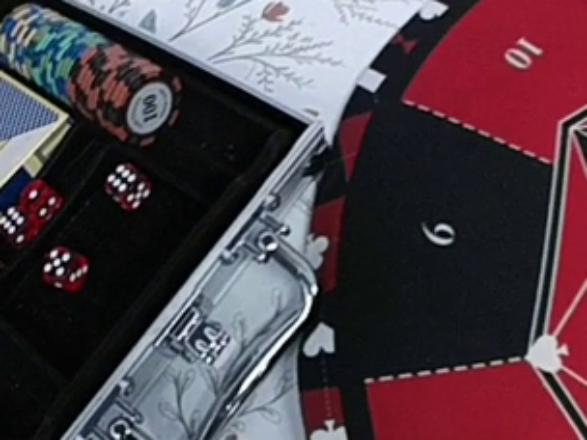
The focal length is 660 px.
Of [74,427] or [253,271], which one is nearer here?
[74,427]

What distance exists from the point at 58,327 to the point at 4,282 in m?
0.04

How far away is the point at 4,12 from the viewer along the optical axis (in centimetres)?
33.9

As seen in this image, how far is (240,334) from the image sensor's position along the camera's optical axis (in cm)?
27.5

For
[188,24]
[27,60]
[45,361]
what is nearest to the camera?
[45,361]

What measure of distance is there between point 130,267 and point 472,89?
181mm

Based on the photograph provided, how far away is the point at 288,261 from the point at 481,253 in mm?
82

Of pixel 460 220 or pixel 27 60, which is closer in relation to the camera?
pixel 460 220

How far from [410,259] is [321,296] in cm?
4.0

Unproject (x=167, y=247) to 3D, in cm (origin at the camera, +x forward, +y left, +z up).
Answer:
(28.9, 5.6, -1.2)

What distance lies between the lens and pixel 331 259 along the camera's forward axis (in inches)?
10.88

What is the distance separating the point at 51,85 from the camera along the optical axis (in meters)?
0.31

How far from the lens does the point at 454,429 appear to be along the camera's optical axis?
0.24 metres

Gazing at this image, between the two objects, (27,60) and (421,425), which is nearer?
(421,425)

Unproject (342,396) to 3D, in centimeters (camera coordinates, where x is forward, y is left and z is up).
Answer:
(24.6, -1.9, -6.7)

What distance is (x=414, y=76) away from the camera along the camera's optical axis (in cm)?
31.4

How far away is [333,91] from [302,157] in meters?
0.06

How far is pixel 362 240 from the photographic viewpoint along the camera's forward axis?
276 mm

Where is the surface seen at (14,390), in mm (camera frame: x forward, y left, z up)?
(273, 127, -76)

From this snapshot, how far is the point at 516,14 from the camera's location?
0.32 meters

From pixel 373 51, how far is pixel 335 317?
0.475ft

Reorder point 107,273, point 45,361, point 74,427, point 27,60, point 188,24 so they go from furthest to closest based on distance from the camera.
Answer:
point 188,24, point 27,60, point 107,273, point 45,361, point 74,427

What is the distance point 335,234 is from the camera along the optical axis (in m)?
0.28
